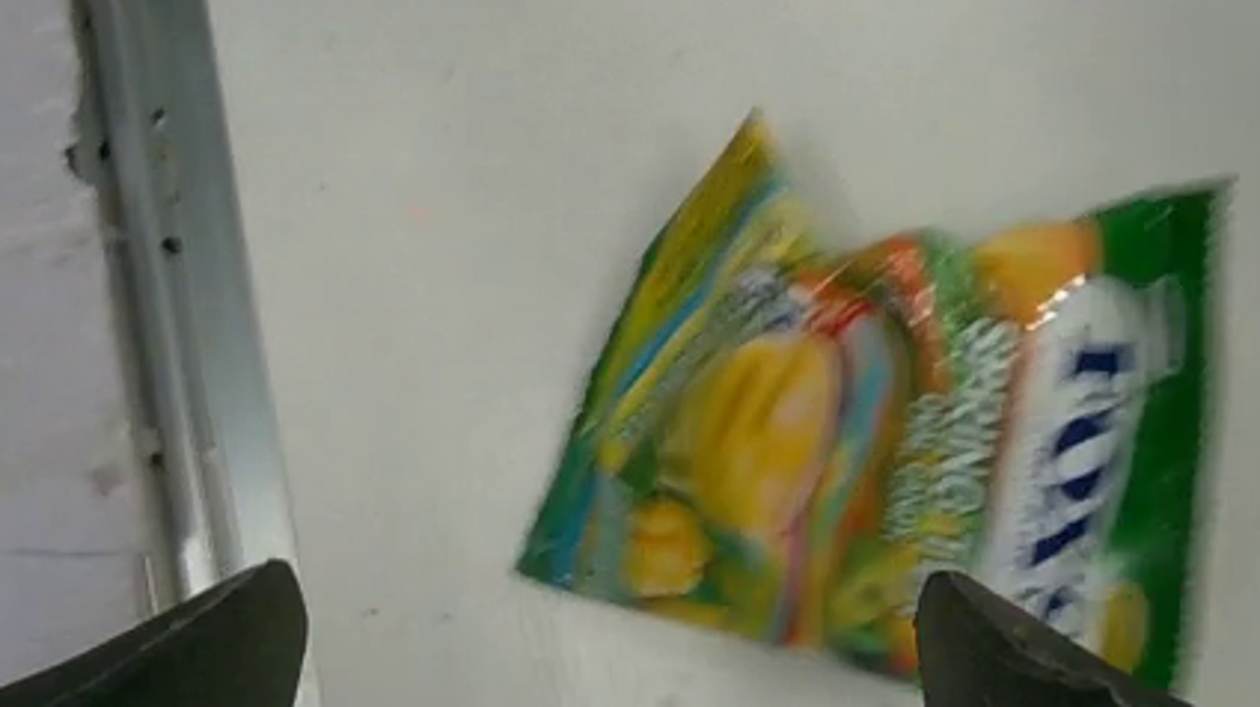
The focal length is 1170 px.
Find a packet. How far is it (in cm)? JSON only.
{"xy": [812, 429], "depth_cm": 26.3}
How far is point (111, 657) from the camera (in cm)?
10.9
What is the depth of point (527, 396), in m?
0.324
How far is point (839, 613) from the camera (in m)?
0.281
